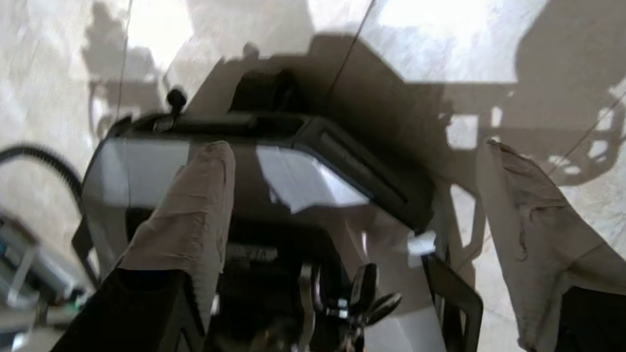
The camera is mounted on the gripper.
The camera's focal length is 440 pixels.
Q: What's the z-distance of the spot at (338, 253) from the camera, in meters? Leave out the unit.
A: 0.496
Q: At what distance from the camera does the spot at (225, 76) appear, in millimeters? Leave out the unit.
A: 678
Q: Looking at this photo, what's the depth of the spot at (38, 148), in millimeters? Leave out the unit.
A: 870
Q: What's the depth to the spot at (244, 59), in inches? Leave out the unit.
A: 25.8
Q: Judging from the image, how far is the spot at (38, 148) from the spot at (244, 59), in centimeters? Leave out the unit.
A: 50.6
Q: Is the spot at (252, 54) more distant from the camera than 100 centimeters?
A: no
